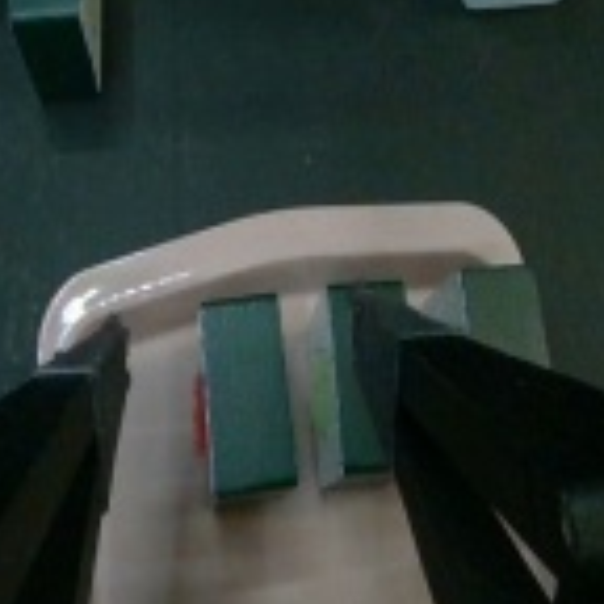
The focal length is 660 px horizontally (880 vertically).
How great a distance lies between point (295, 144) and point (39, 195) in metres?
0.085

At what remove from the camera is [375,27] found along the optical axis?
0.755 feet

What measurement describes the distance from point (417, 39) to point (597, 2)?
0.069 metres

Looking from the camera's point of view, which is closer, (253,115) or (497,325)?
(497,325)

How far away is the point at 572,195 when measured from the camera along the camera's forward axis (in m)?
0.228

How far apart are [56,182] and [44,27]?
0.041m

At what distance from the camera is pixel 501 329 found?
0.173 metres

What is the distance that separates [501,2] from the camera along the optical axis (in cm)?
23.4

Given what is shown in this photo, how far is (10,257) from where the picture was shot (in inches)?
7.84

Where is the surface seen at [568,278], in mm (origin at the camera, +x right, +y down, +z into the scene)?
(85, -6, 223)

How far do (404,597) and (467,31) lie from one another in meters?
0.143

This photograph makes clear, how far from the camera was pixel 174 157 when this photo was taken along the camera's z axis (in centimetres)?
21.2

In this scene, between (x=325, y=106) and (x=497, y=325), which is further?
(x=325, y=106)

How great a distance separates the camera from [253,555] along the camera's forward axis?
19.1cm

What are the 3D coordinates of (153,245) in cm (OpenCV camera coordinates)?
(-4.7, -1.4, 20.6)

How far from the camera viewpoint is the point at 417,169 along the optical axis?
0.729ft

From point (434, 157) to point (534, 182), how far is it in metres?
0.034

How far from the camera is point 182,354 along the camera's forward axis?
0.651ft

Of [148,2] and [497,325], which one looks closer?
[497,325]

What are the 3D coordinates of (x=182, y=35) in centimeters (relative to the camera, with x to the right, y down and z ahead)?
(-4.1, -6.9, 22.0)
